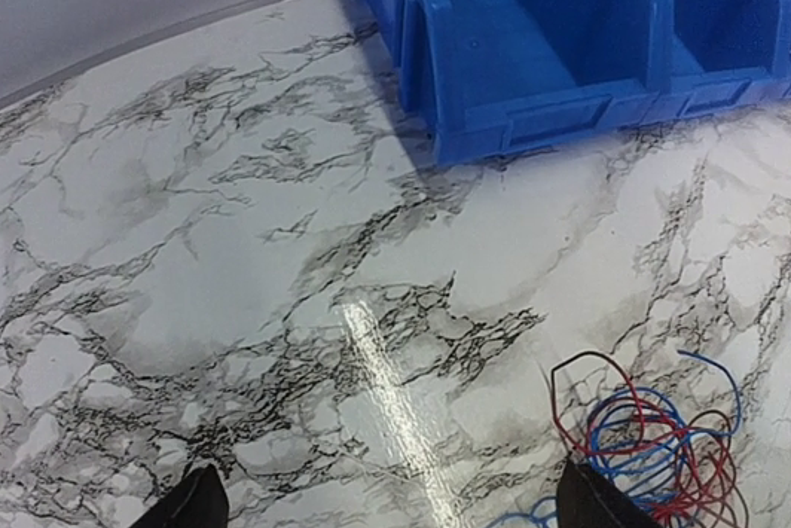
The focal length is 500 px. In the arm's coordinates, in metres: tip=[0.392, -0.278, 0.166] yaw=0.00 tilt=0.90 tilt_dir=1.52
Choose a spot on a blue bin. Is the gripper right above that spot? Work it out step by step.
Blue bin: at (553, 6)
Spot straight below the gripper: (376, 484)
Error right in the image ≈ 0.136 m
Error up in the image ≈ 0.318 m
Image right, in the arm's axes = (cos(yaw), sin(yaw)) = (cos(0.00), sin(0.00)) = (1.000, 0.000)
Image up, in the arm's axes = (-sin(yaw), cos(yaw)) = (0.000, 1.000)
Move = error right * image right + error up * image up = 0.136 * (1.000, 0.000) + 0.318 * (0.000, 1.000) = (0.136, 0.318) m
Target = tip + move = (0.392, -0.278) + (0.136, 0.318) = (0.528, 0.040) m
Length of the move = sqrt(0.136^2 + 0.318^2) = 0.346 m
Lined up (within 0.02 m)? 0.346 >= 0.02, so no
